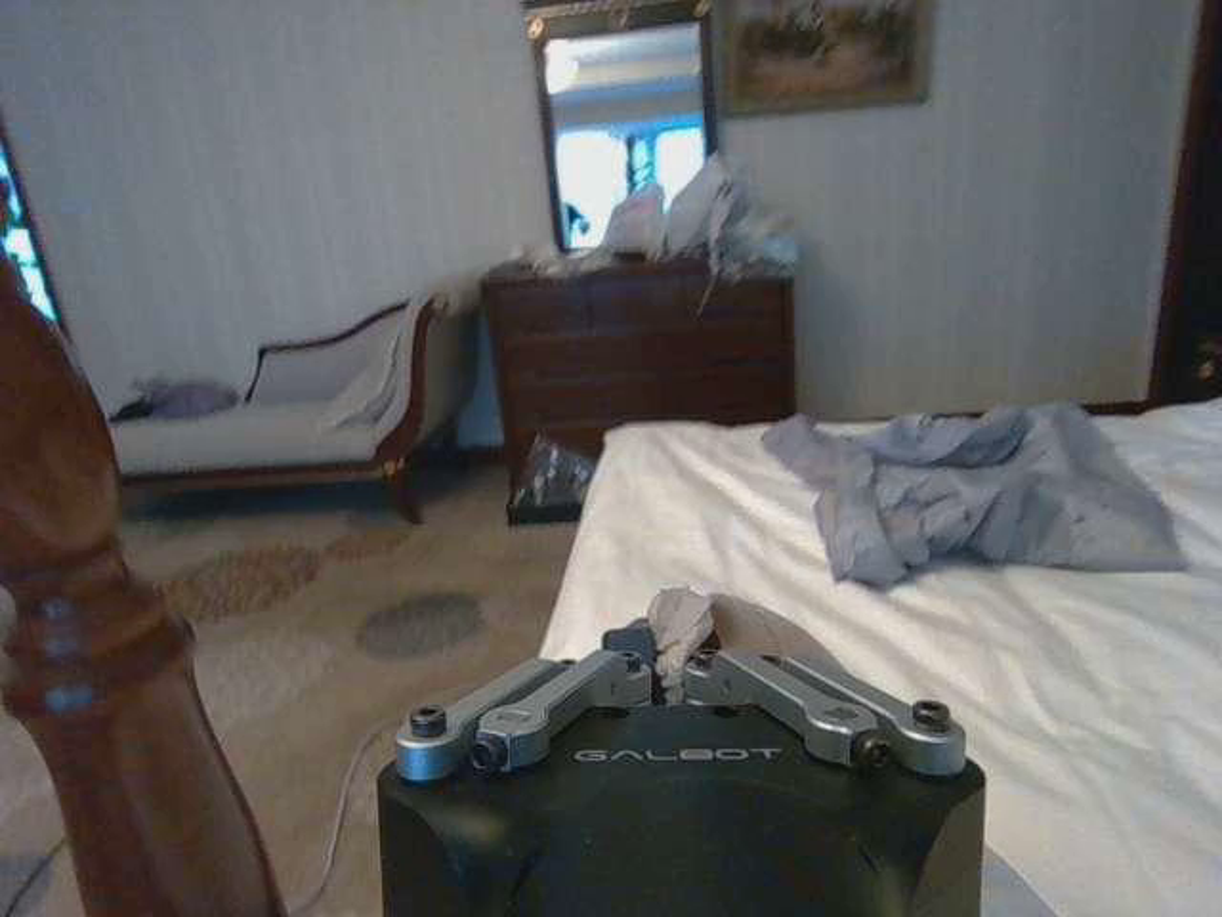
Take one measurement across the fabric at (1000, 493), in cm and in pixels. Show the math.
Physical size ≈ 46.9 cm
Edges: (816, 501), (1148, 488)
Apparent size = √((1148 − 816)² + (501 − 488)²) = 332 px
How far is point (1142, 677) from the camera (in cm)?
63.4
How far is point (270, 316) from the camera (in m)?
3.413
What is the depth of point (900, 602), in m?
0.796
